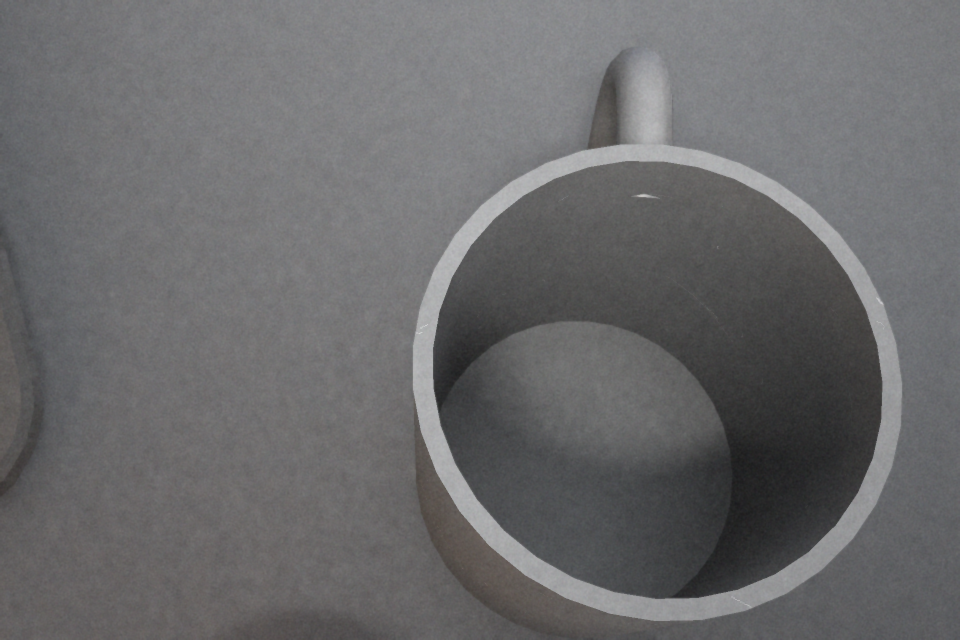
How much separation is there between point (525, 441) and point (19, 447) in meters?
0.109

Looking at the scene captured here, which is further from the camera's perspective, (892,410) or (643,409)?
(643,409)

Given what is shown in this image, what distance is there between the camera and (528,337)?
250 millimetres

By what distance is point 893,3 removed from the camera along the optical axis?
288 mm

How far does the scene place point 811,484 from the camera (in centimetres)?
18.5

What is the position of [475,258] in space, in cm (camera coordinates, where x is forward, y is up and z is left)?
(17.6, 1.0, 0.1)

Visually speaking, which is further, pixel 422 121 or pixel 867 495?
pixel 422 121

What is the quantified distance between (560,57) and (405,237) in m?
0.064

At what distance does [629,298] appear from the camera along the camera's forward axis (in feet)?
0.766

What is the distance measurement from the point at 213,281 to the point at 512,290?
7.9 cm

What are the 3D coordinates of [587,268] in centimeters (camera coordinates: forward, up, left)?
(21.9, 1.0, -2.2)

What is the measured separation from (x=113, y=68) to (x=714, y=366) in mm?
164

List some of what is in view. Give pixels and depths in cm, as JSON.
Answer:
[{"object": "mug", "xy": [647, 384], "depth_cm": 24.8}]

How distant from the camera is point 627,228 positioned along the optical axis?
199mm

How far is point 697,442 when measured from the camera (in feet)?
0.803

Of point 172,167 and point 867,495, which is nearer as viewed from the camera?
point 867,495

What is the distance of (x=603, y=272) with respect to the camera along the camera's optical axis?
22.1 cm

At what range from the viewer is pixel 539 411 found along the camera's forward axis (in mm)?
245
